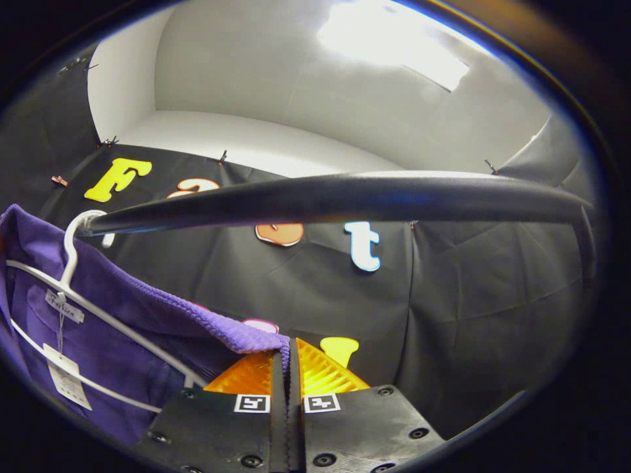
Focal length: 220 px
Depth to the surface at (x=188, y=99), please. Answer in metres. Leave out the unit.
1.188
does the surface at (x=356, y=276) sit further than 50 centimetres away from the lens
Yes.
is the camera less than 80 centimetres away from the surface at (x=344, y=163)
No.
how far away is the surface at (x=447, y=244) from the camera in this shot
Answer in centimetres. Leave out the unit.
86.8
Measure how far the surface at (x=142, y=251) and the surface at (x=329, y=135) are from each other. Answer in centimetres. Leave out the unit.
162.9
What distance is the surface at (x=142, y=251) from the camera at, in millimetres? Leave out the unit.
538
